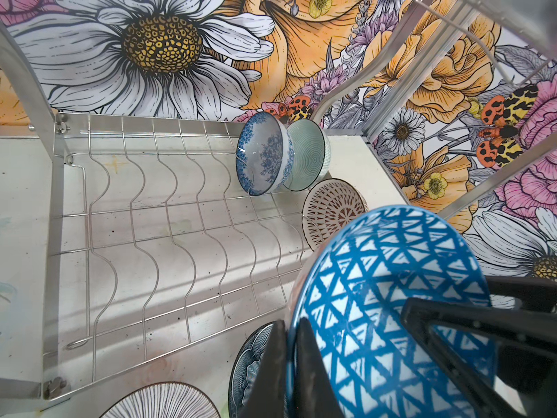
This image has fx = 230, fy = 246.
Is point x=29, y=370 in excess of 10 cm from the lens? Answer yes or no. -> Yes
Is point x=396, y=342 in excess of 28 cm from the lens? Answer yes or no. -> No
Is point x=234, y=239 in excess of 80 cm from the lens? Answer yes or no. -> No
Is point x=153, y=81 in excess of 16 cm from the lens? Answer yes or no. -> Yes
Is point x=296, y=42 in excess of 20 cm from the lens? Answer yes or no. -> Yes
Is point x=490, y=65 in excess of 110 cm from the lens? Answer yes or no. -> No
